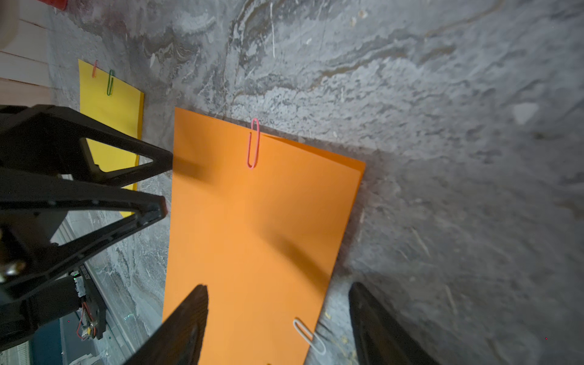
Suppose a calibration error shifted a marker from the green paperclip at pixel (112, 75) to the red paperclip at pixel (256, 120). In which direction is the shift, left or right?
Right
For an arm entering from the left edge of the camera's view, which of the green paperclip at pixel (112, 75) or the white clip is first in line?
The green paperclip
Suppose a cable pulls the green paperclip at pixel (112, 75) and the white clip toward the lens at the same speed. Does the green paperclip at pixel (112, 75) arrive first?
No
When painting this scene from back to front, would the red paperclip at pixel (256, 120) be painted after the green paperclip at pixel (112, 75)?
Yes
